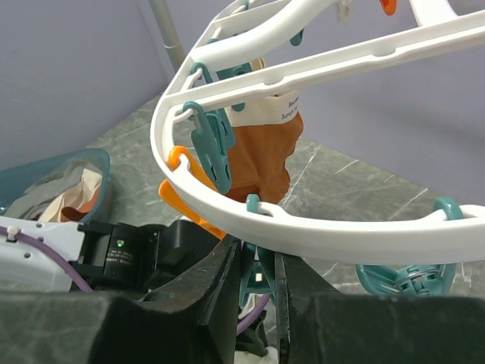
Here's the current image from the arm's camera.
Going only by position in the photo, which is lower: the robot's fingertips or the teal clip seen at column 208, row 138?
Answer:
the robot's fingertips
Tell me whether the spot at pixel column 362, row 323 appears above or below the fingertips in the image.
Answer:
below
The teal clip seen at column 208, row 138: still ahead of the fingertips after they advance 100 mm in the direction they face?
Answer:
no
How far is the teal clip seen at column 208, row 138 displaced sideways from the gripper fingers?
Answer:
33 mm to the left
